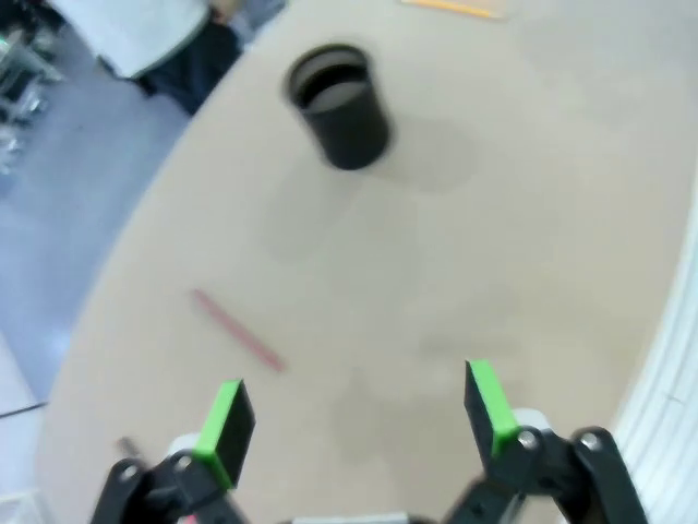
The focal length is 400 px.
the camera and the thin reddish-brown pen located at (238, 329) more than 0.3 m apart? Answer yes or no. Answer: Yes.
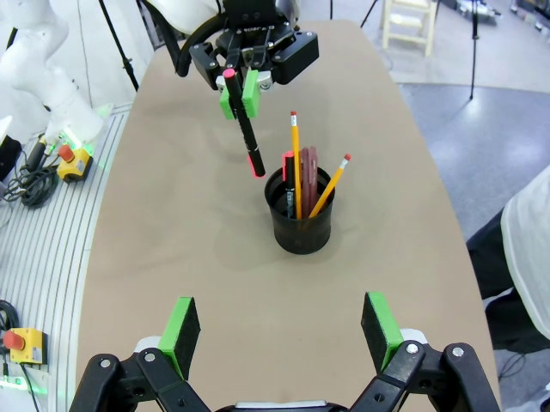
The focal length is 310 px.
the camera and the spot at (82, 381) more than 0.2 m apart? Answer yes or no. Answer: No.
